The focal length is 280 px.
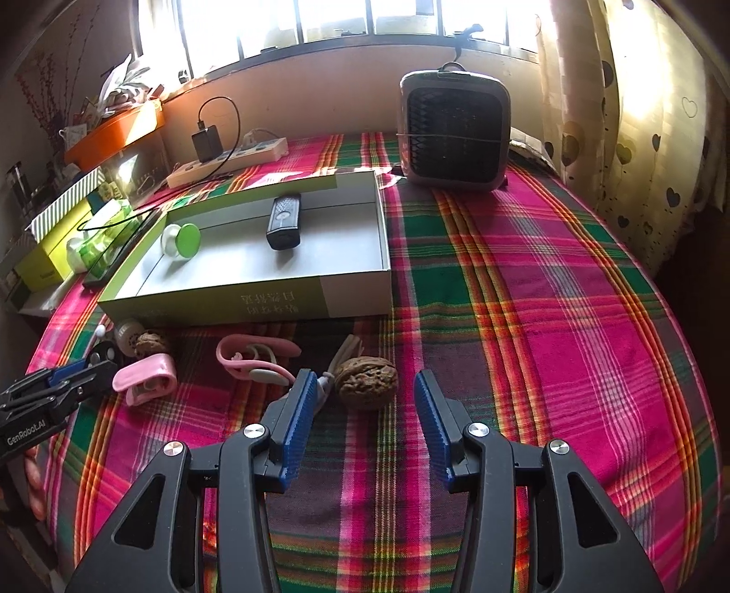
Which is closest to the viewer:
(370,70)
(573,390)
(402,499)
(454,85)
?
(402,499)

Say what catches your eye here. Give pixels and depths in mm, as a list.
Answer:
- small heater (453,132): 227 mm
- walnut (366,382): 121 mm

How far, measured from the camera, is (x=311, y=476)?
11.3cm

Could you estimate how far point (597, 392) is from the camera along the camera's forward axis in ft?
0.39

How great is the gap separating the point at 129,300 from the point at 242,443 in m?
0.17

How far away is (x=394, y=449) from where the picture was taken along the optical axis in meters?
0.12

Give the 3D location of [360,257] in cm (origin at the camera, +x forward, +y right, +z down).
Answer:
(21.1, -0.2, -3.7)

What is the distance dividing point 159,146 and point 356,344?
0.72 meters

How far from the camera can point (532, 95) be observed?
38.2 cm

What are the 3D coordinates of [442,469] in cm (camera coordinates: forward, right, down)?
(7.1, 2.3, 4.8)

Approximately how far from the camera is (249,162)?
0.41 meters

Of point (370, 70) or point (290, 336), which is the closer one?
point (290, 336)

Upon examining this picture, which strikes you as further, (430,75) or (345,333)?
(430,75)

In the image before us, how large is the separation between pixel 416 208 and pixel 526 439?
0.722 ft

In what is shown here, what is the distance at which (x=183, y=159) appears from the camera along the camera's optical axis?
534mm

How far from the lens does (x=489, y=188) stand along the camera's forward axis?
0.26 meters

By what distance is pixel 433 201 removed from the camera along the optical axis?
0.872ft

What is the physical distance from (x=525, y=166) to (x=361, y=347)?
1.327ft
